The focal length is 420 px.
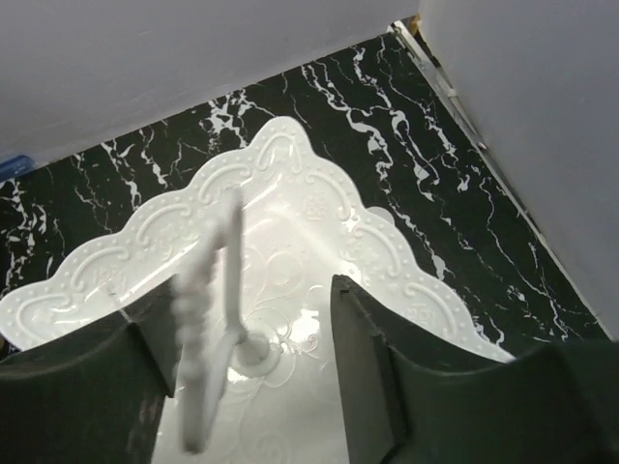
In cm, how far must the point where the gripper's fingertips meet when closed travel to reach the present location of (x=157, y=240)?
5.0

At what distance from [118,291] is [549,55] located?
421 millimetres

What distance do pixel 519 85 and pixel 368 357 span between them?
0.443 metres

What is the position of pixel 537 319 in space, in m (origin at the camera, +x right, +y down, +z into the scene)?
(0.224, 0.087, 0.427)

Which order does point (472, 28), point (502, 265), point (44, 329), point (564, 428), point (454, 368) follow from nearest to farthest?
point (564, 428), point (454, 368), point (44, 329), point (502, 265), point (472, 28)

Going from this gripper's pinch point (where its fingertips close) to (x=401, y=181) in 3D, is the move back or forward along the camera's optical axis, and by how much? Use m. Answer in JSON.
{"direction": "forward", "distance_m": 0.330}

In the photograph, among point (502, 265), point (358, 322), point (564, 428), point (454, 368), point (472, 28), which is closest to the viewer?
point (564, 428)

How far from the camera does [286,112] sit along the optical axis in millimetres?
507

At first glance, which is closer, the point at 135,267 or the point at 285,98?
the point at 135,267

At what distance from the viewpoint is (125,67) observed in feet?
1.417

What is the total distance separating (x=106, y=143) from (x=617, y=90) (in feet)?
1.661

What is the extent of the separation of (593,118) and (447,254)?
0.570ft

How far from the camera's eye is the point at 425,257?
447 mm

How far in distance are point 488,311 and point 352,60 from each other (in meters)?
0.340

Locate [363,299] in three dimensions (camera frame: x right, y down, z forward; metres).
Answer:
(0.015, 0.019, 0.118)

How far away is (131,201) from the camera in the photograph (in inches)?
18.10

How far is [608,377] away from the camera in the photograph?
3.5 cm

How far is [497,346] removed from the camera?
416 millimetres

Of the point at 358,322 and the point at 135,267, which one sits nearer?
the point at 358,322

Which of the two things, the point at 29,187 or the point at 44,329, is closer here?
the point at 44,329

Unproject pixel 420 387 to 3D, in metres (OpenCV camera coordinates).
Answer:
(0.016, 0.023, 0.063)

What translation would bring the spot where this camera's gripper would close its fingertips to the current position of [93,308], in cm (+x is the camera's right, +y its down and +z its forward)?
(-6.7, 1.1, 1.1)

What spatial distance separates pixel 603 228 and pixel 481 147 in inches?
5.99

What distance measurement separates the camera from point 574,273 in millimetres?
451

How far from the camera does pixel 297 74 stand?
20.75 inches

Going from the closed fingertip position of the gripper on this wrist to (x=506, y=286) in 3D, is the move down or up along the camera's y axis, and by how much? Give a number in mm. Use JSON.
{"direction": "down", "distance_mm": 36}

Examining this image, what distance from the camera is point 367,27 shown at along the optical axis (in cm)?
54.3
